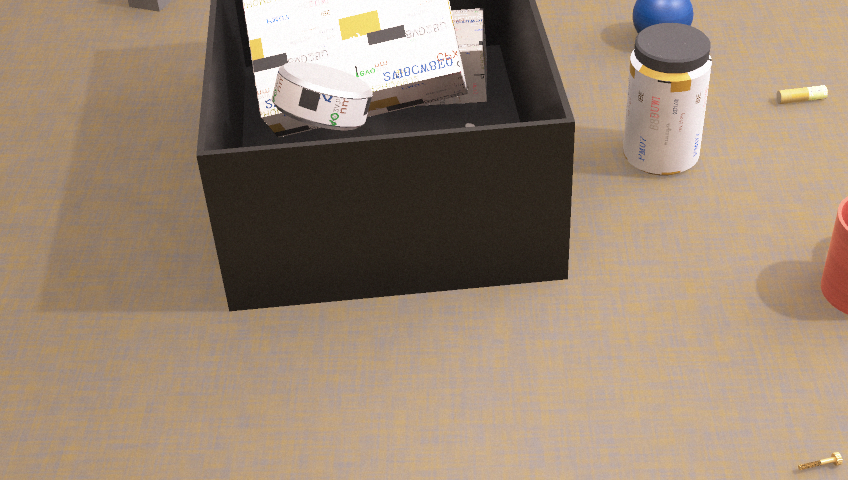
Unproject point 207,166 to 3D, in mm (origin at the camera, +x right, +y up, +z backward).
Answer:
(-171, 58, -935)

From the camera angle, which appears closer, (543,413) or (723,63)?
(543,413)

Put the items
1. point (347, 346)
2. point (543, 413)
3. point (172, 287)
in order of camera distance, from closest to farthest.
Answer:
point (543, 413) → point (347, 346) → point (172, 287)

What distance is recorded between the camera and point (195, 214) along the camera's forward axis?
3.749 ft

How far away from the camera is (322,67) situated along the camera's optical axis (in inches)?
41.90

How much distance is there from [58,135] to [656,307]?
0.655 m

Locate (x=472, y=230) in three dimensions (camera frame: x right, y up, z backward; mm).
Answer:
(41, 8, -1003)

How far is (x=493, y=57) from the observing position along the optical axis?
132.7cm

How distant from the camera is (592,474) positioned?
0.887 meters

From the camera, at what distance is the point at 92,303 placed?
1054mm

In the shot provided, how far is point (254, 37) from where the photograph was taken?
111.5 centimetres

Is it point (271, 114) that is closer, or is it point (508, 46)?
point (271, 114)

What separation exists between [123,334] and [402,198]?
0.273 metres

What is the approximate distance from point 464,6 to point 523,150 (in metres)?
0.404

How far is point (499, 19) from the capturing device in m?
1.325

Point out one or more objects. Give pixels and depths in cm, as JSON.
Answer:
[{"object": "bolt", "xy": [833, 459], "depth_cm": 87.9}, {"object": "battery", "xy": [801, 94], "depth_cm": 123.0}]

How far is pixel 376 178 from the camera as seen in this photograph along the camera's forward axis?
958mm

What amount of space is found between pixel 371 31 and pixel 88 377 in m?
0.401
